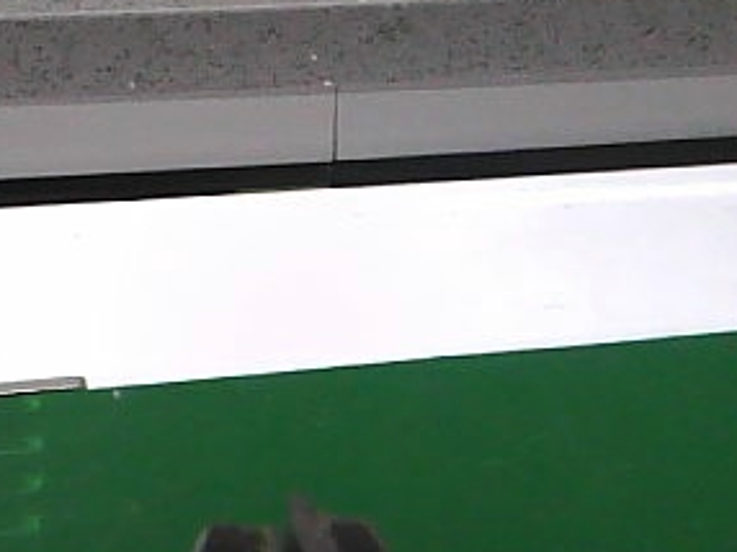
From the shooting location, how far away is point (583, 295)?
540 mm

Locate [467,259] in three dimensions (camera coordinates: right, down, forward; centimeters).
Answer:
(4.3, -0.7, 55.5)

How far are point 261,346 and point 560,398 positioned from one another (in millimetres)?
152

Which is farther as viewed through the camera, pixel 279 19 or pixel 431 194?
pixel 431 194

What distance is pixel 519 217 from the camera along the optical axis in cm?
57.9

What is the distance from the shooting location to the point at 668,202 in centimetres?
59.3

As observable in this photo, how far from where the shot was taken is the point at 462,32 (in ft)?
1.791

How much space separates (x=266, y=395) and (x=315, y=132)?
0.705ft

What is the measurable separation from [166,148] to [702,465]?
0.971ft

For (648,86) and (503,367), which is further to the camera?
(648,86)

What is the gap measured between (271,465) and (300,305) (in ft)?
0.534

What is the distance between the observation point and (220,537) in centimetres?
11.6

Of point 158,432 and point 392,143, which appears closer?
point 158,432

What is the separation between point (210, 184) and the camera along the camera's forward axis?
588 mm

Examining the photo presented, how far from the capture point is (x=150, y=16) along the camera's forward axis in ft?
1.702

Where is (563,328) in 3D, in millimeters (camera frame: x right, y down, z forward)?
(79, 22, 523)

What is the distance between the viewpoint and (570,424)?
389mm

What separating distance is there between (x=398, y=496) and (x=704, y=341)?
121mm

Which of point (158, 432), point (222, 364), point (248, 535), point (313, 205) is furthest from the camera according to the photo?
point (313, 205)

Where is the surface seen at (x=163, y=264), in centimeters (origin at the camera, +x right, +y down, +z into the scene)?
(-8.9, -0.5, 54.6)

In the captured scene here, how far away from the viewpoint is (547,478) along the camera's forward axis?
1.219 feet

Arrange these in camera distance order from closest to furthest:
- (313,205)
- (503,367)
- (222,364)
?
(503,367)
(222,364)
(313,205)

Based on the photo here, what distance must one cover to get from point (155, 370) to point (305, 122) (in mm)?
144
